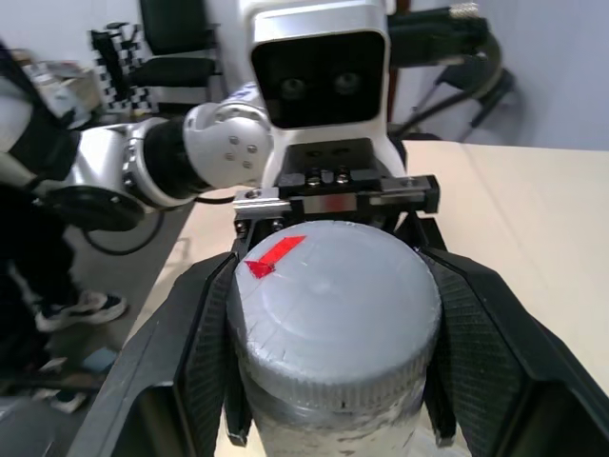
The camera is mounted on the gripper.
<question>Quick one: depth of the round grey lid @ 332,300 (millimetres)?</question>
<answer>Roughly 77 millimetres.</answer>
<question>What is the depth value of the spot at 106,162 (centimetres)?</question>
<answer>Approximately 25.9 centimetres.</answer>
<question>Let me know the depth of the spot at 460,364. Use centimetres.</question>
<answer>Roughly 7.4 centimetres from the viewpoint.</answer>
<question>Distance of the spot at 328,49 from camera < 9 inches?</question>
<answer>Yes</answer>
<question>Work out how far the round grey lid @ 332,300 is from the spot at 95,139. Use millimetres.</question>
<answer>Around 255 millimetres.</answer>
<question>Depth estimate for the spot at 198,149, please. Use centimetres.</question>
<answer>The camera is 23.8 centimetres from the spot at 198,149.</answer>
